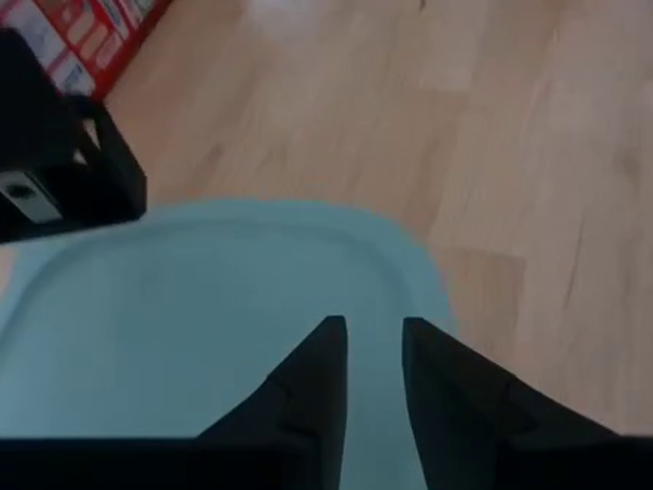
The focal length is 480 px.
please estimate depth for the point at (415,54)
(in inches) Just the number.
11.5
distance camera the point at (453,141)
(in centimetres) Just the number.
25.1
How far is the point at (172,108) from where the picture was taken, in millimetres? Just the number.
315
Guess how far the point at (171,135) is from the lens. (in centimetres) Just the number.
30.3
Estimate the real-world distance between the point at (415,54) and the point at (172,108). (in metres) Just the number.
0.158
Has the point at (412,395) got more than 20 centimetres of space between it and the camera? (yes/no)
no
